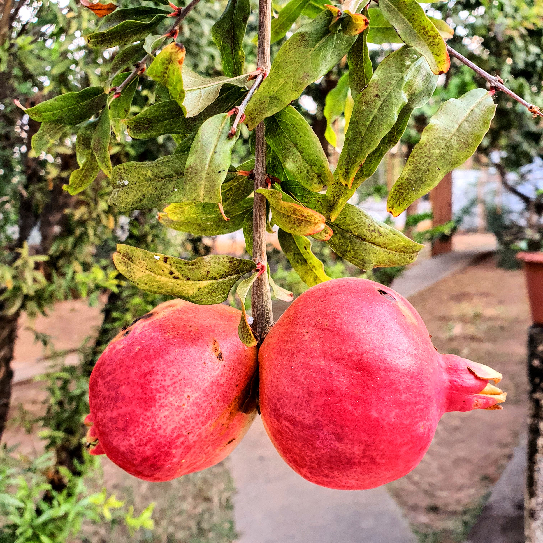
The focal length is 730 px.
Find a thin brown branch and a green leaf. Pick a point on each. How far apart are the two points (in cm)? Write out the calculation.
Thin brown branch: pixel (244, 104), depth ≈ 30.0 cm
Green leaf: pixel (382, 148), depth ≈ 30.4 cm
Offset in the image plane ≈ 6.0 cm
Depth offset = 30.4 − 30.0 = 0.4 cm
Distance = √(offset in the image plane² + depth offset²) = √(6.0² + 0.4²) = 6.0 cm
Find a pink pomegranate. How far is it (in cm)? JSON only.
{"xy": [361, 385], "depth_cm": 29.1}
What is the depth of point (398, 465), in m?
0.301
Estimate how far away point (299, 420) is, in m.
0.297
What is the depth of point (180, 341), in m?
0.313
